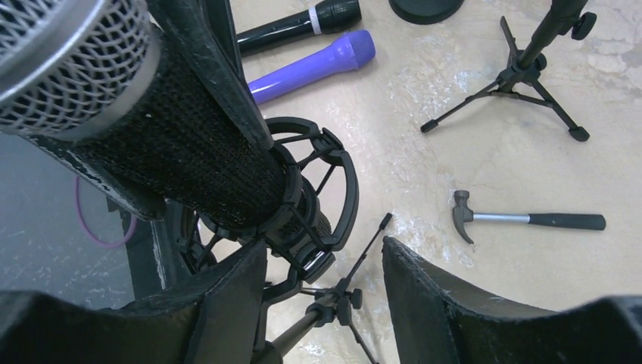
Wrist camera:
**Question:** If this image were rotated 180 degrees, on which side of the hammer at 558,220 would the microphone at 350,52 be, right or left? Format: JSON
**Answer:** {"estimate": "right"}

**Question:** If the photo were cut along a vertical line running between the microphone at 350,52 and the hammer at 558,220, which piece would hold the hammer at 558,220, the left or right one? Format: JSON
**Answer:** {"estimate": "right"}

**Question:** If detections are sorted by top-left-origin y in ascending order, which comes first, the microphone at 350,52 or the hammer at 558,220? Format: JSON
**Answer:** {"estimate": "the microphone"}

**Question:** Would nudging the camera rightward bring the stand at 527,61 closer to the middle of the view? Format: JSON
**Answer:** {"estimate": "yes"}

